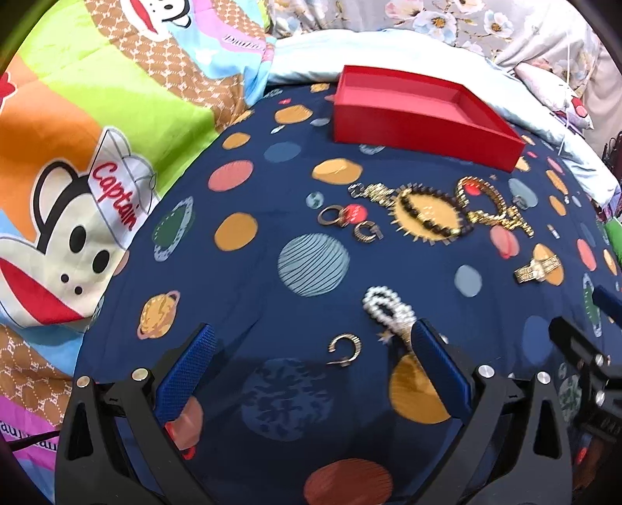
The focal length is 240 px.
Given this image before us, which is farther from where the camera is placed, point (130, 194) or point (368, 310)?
point (130, 194)

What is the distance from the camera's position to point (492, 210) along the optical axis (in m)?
0.187

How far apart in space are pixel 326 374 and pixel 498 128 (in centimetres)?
37.7

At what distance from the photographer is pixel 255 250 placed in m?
0.174

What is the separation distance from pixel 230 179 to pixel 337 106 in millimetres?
134

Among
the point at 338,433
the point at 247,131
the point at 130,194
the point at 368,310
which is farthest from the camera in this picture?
the point at 247,131

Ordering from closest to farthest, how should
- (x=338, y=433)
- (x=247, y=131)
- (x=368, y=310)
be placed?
(x=338, y=433) < (x=368, y=310) < (x=247, y=131)

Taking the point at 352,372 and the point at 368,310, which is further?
the point at 368,310

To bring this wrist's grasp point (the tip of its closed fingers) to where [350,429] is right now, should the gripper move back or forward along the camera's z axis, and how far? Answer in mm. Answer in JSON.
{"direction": "back", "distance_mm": 27}

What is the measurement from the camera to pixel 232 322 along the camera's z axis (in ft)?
0.472

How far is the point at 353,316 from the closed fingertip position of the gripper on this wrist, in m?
0.029

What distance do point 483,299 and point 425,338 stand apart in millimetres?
88

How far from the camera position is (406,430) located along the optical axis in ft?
0.325

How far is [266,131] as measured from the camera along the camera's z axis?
0.283 metres

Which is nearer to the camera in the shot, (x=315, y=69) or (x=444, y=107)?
(x=444, y=107)

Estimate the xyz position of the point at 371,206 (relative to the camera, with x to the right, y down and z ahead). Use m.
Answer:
(0.050, -0.039, 0.194)

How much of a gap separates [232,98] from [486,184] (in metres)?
0.393

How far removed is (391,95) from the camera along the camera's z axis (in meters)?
0.348

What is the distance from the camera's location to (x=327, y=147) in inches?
9.75

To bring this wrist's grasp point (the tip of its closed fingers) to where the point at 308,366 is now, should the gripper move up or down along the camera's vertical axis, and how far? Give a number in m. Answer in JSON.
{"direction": "down", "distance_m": 0.031}

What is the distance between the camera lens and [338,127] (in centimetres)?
23.4

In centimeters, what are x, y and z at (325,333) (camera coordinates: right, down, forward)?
(0.9, 4.8, 13.8)

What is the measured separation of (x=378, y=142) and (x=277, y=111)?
0.585 ft

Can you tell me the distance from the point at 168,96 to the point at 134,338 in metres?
0.296

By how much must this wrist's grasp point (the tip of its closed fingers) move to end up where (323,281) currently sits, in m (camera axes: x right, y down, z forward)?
(0.008, -0.016, 0.027)

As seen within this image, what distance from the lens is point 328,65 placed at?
380 mm

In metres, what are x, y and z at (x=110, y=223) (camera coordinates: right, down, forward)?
(-0.204, -0.029, 0.179)
